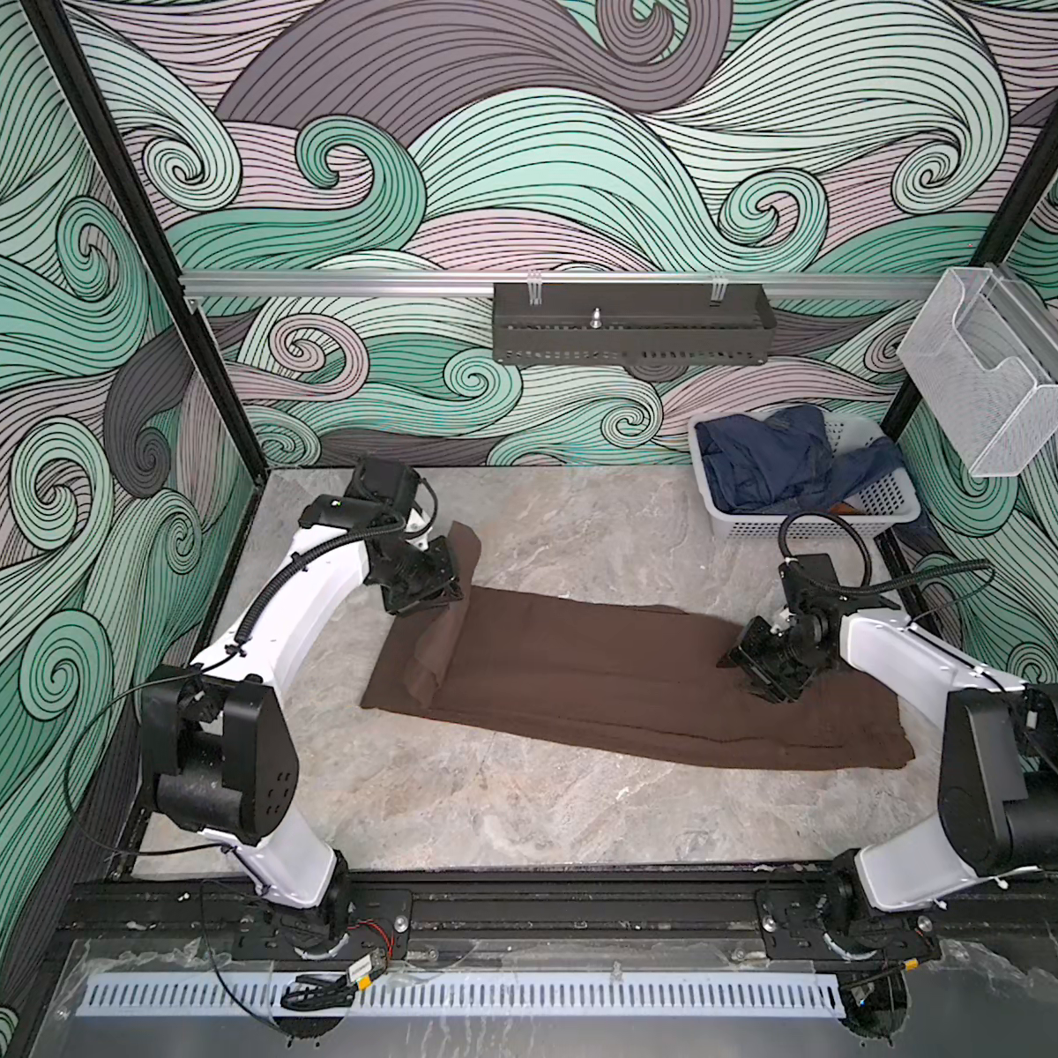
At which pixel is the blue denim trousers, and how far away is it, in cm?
(778, 459), 114.9 cm
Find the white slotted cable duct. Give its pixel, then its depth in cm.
(711, 995), 70.7 cm
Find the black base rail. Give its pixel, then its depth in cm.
(167, 914), 75.7 cm
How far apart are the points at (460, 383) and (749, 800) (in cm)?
81.0
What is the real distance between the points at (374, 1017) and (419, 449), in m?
0.87
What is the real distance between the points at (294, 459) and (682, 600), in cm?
79.3
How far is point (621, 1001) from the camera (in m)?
0.71
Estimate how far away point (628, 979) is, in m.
0.71
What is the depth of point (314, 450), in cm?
126.5
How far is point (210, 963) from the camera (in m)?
0.71
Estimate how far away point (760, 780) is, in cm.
86.6
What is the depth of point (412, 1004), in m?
0.70
